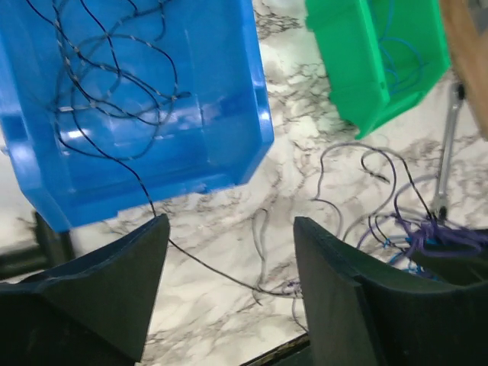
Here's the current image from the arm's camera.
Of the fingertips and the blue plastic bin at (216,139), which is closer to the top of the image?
The blue plastic bin at (216,139)
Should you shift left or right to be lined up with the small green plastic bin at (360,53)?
Right
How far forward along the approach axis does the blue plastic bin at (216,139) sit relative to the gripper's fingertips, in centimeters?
13.1 centimeters
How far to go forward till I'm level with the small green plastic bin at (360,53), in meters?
0.219 meters
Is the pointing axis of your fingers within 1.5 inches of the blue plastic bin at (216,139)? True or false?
False
